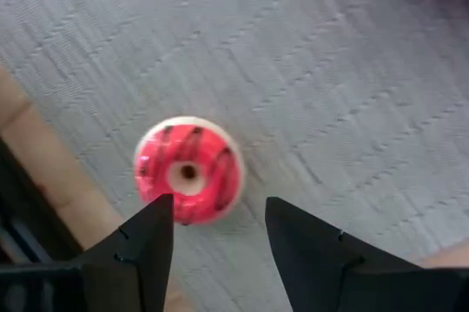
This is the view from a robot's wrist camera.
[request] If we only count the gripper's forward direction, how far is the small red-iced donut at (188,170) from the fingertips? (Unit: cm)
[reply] approximately 2.2 centimetres
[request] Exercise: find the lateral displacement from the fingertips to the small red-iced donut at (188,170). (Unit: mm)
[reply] 14 millimetres to the left
